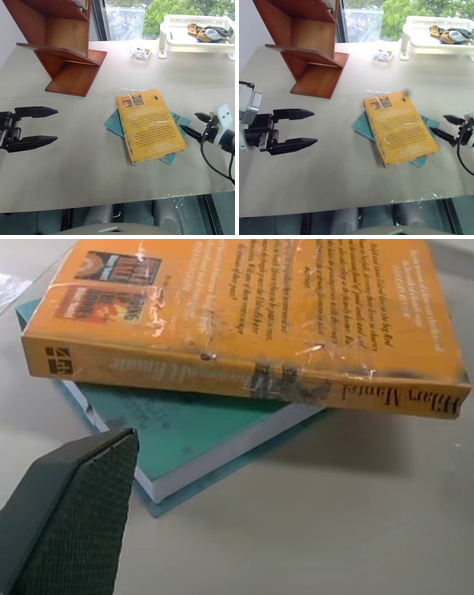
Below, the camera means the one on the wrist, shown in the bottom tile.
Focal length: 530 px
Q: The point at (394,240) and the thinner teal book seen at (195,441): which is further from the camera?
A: the point at (394,240)
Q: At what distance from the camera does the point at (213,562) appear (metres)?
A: 0.241 m
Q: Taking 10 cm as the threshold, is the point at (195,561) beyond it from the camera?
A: yep
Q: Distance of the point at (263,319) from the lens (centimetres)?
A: 26.6 cm
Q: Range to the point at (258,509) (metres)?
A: 0.261 m
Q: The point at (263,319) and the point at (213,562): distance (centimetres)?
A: 12.1 cm
